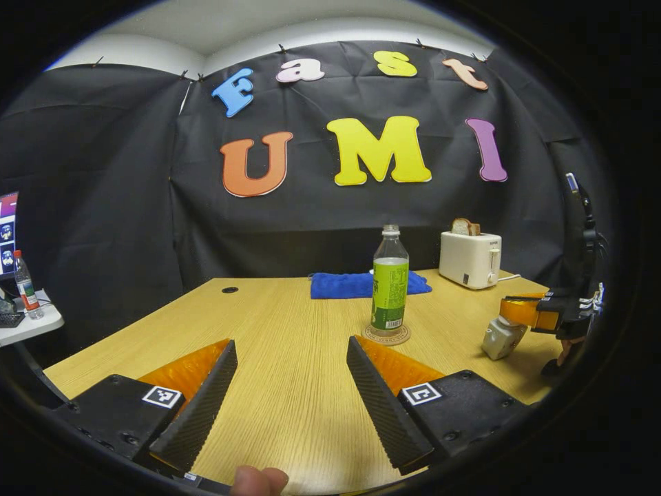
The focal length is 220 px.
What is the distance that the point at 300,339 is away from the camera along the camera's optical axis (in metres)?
0.343

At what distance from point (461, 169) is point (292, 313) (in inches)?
31.08

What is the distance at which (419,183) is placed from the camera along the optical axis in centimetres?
68.7

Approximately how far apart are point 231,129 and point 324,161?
0.439m

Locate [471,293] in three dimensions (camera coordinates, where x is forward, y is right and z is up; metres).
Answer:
(0.487, 0.384, -0.130)

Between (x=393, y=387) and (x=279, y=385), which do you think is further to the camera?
(x=279, y=385)

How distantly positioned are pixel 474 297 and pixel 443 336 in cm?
23.0

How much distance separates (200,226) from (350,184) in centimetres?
58.2

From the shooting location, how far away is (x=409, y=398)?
0.220 feet

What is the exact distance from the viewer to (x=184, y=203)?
723mm

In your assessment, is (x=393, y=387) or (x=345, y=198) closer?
(x=393, y=387)

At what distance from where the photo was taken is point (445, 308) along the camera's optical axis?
43.0 cm

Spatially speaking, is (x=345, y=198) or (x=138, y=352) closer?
(x=138, y=352)

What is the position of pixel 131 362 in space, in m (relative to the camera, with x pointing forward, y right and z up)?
(0.192, -0.301, -0.210)

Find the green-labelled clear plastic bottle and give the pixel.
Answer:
(390,288)

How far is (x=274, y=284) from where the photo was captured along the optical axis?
65.9 cm

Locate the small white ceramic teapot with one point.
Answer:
[500,337]

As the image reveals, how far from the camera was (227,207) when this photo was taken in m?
0.724

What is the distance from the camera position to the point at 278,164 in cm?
72.1
